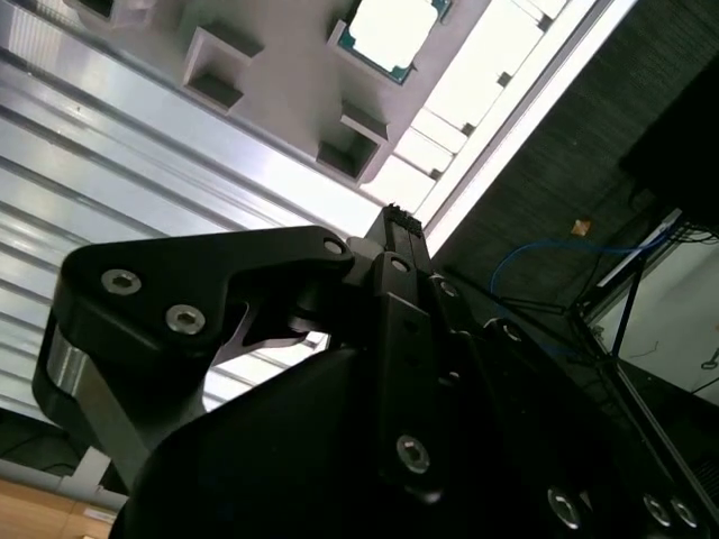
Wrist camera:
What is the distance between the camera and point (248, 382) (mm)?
459 millimetres
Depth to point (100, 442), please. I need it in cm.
8.0 centimetres
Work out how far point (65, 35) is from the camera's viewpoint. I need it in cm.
28.5 centimetres
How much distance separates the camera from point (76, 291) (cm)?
7.2 centimetres
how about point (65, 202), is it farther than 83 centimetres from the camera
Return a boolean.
False
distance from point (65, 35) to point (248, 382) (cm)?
33.0 centimetres
